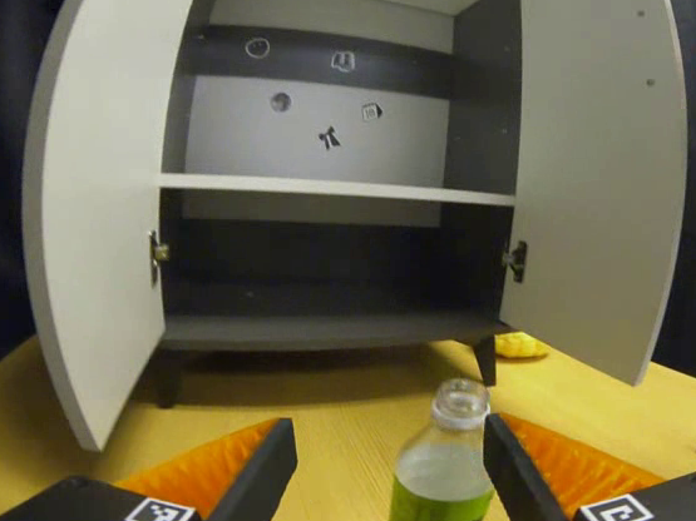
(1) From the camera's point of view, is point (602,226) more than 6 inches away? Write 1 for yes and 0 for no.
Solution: 1
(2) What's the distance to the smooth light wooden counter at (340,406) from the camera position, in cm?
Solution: approx. 52.8 centimeters
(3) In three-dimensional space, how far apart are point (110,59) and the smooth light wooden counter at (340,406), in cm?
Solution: approx. 52.3 centimeters
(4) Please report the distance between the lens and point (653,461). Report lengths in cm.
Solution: approx. 33.0 centimeters
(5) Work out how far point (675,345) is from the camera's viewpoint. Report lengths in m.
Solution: approx. 1.104 meters
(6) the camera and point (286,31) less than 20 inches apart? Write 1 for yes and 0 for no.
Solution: 0
